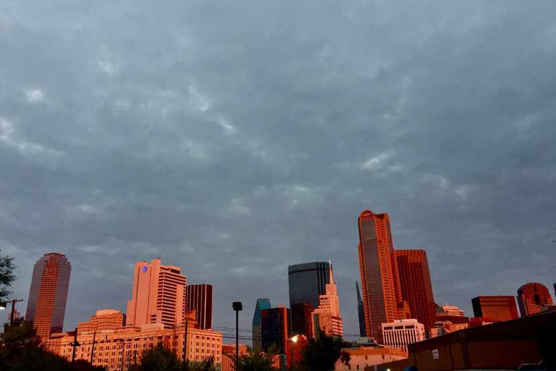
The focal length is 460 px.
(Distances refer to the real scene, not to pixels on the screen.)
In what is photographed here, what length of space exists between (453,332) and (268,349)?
58.5 feet

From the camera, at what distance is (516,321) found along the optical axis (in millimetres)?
32688

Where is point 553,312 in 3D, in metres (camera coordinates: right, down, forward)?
(18.15, 8.38, 30.34)

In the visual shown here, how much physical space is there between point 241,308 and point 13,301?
2277cm

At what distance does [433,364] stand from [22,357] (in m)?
38.7

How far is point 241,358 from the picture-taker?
46.5m

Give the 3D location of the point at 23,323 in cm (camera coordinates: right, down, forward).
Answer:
(-2802, 1510, 5066)

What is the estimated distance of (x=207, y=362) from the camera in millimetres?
51062

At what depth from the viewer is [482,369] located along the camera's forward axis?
39.6m

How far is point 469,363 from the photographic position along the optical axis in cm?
4034

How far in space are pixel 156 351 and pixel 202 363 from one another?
8.61 meters

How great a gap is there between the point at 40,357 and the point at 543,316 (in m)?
35.0

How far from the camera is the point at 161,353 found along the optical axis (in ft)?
154

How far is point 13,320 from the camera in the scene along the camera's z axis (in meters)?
50.5

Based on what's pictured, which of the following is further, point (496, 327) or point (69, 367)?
point (69, 367)

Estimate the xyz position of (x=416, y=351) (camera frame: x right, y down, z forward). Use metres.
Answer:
(16.84, 20.22, 56.09)

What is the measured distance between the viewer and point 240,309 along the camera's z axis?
1866 inches

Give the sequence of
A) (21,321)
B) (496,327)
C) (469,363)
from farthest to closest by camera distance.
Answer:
(21,321) > (469,363) > (496,327)

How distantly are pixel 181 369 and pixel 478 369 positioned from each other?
90.9ft

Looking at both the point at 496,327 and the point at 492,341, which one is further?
the point at 492,341

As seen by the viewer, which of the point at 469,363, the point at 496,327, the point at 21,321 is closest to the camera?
the point at 496,327

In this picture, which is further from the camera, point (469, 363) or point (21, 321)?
point (21, 321)

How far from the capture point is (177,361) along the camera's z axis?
4794cm
